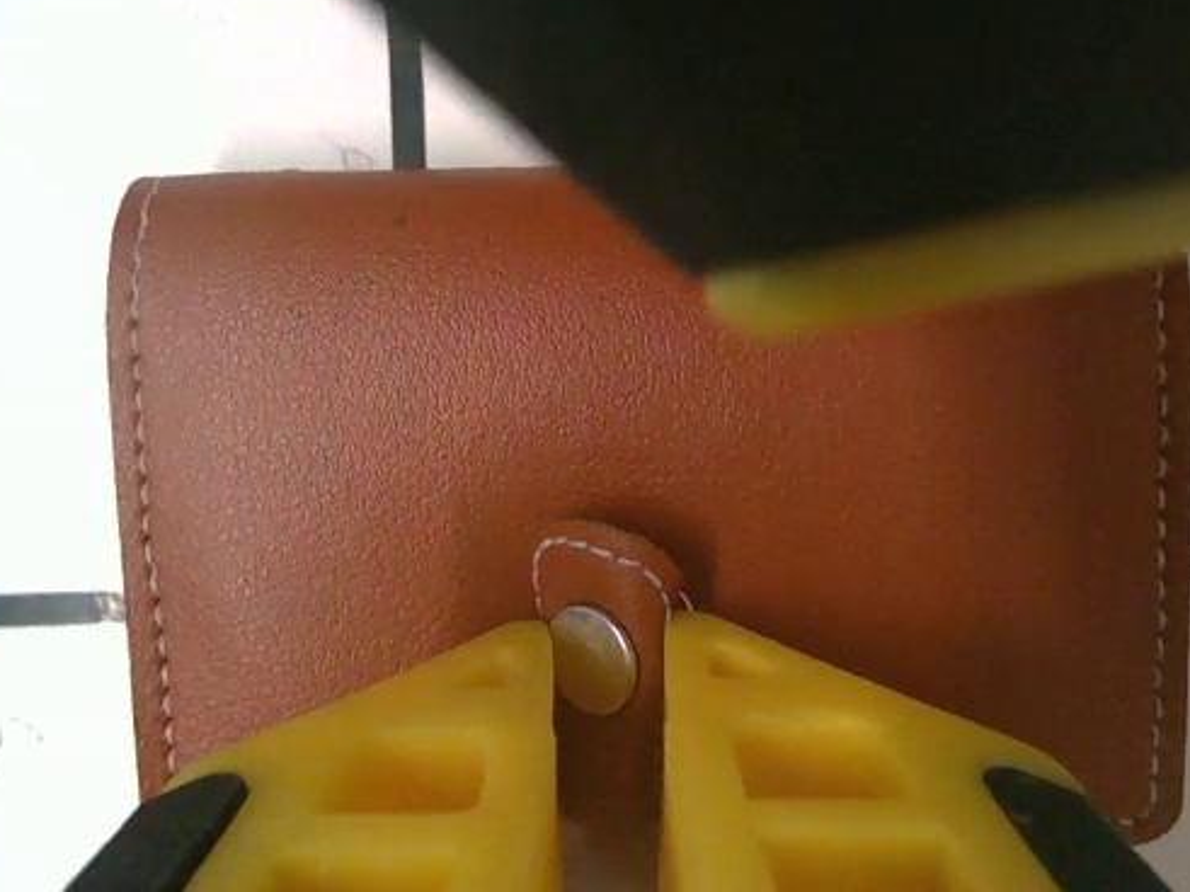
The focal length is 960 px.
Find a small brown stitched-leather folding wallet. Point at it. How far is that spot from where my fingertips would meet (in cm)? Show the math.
Where the fingertips would meet: at (607, 673), depth ≈ 9.3 cm
Small brown stitched-leather folding wallet: at (384, 376), depth ≈ 9.2 cm
Forward = object depth - fingertip depth = 9.2 - 9.3 = -0.1 cm
Right of the fingertips ≈ -2.1 cm
Down from the fingertips ≈ -2.9 cm
Total distance = √(forward² + right² + down²) = √((-0.1)² + (-2.1)² + (-2.9)²) = 3.6 cm
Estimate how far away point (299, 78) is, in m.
0.114
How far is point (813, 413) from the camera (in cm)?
9.0
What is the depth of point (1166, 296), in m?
0.089
